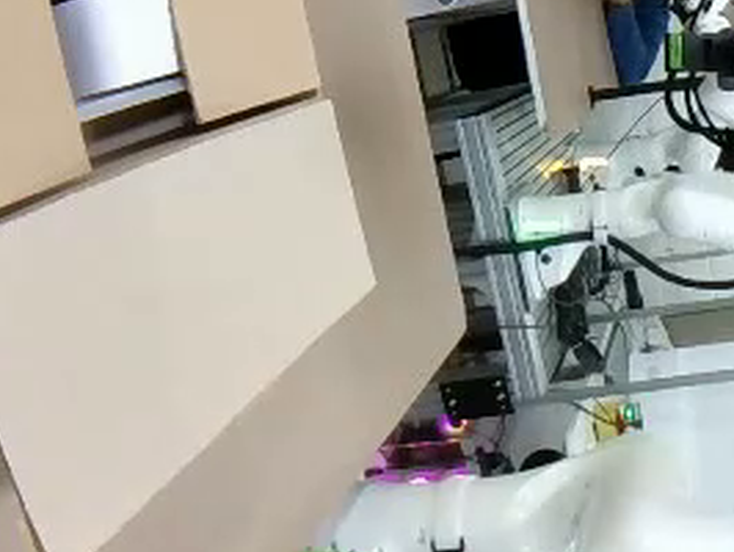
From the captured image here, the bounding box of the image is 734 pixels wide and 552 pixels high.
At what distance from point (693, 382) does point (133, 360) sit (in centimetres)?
171.1

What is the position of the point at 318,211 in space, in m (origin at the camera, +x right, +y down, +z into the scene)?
(-0.029, -0.038, 0.582)

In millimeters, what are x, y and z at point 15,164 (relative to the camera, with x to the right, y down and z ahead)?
(-133, -42, 361)

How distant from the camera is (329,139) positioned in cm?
61.2

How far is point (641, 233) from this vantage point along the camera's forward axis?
6.479 feet

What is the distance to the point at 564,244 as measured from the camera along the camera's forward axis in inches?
75.74

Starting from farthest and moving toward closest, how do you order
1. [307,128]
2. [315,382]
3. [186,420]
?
[315,382], [307,128], [186,420]

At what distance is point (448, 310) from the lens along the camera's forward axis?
3.550ft

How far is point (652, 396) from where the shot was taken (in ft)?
6.72

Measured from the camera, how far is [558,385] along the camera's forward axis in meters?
2.04

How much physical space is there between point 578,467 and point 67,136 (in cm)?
67.0

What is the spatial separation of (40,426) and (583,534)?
24.49 inches

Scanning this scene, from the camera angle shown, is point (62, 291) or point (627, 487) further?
point (627, 487)

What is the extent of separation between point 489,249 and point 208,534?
1304 mm

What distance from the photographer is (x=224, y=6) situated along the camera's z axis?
20.52 inches

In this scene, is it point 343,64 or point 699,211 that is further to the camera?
point 699,211

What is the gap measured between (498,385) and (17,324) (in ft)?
5.59

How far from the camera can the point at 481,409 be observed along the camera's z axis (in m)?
2.03

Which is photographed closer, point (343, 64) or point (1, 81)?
point (1, 81)

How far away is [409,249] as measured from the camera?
1005 mm

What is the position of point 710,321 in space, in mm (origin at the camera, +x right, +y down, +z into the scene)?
(911, 117, 2557)

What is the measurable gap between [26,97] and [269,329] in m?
0.19

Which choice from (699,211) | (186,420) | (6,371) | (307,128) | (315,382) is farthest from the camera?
(699,211)
